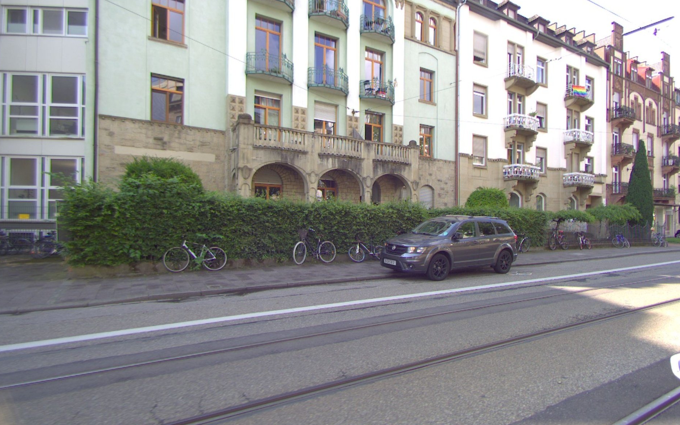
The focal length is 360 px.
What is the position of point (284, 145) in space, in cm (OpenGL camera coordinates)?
(-242, 279, -1563)

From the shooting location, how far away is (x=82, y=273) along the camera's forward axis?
8877 mm

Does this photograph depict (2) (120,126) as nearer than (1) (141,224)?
No

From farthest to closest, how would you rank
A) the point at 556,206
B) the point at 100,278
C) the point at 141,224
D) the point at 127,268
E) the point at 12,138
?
the point at 556,206 > the point at 12,138 > the point at 141,224 > the point at 127,268 > the point at 100,278

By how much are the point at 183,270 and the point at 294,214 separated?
381cm

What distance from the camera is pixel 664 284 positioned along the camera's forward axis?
838cm

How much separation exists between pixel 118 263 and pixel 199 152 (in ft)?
25.2

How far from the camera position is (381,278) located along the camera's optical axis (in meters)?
9.38

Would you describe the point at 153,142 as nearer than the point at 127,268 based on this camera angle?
No

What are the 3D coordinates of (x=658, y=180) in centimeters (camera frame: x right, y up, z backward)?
(3610, 345, -4041)

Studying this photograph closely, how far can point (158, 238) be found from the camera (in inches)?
385

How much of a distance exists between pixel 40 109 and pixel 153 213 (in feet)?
39.4

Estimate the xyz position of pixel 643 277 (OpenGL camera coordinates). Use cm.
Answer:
(817, -168, -955)

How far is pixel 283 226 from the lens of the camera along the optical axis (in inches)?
461

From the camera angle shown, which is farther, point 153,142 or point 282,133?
point 282,133

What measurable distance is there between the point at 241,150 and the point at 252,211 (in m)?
4.71

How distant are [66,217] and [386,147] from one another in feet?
51.2

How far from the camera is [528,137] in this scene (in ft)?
88.3

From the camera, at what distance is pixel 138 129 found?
48.5 feet

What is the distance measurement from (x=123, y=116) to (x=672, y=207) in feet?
184

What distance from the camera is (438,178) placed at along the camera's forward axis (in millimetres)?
23212

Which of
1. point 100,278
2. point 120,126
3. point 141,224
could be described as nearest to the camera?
point 100,278

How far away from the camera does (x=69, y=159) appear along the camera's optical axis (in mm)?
18939
